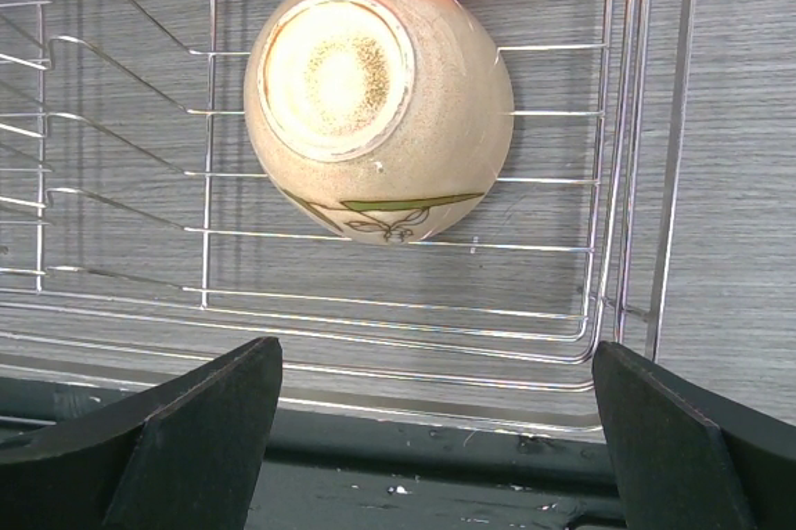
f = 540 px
How far left/right must the TCP travel to sit in line with the cream bowl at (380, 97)?
Left by 0.8 inches
Which way is the rack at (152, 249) from the fingertips, left or right, and how far?
Left by 6.7 inches
Give the along-axis distance from the fingertip plane to the cream bowl.
About 3.6 inches
Estimate how much forward motion is left before the fingertips draw even with the rack.
About 5.5 inches
